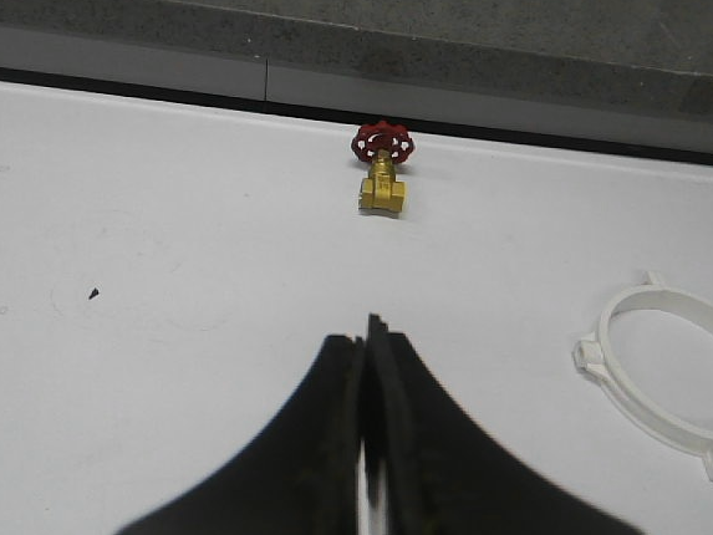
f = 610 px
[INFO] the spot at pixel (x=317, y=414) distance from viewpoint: 9.1 centimeters.
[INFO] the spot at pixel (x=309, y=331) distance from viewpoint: 40.2 centimeters.
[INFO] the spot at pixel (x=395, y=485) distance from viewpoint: 7.6 centimeters.
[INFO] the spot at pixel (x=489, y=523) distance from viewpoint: 6.3 centimeters.
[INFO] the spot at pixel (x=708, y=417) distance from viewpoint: 39.5 centimeters.
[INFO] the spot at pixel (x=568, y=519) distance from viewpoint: 6.4 centimeters.
